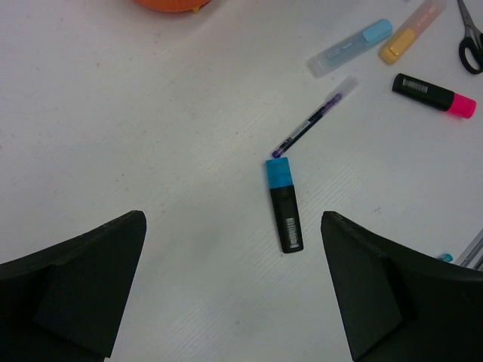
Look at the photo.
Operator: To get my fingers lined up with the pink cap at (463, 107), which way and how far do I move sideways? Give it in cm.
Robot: right 27.9
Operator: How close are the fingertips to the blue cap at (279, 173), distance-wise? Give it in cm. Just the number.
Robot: 18.1
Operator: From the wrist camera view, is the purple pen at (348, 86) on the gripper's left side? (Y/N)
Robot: N
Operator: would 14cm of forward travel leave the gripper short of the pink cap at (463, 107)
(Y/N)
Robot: Y
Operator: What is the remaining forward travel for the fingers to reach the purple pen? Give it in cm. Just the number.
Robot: 23.8
